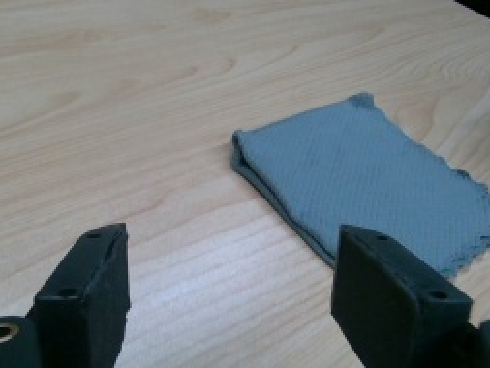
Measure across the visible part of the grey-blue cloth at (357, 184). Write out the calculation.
True size ~ 12.4 cm
Edges: (271, 124), (468, 262)
Size in pixels = sqrt((468 - 271)**2 + (262 - 124)**2) = 241 px
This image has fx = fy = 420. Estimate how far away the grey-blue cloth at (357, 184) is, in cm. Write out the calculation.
Distance from the camera = focal length * true size / size in pixels = 420 * 12.4 / 241 = 21.6 cm
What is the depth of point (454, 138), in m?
0.278
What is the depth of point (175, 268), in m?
0.176
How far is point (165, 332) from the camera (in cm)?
15.7
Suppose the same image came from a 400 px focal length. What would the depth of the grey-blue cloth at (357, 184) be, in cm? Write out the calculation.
Distance from the camera = focal length * true size / size in pixels = 400 * 12.4 / 241 = 20.6 cm
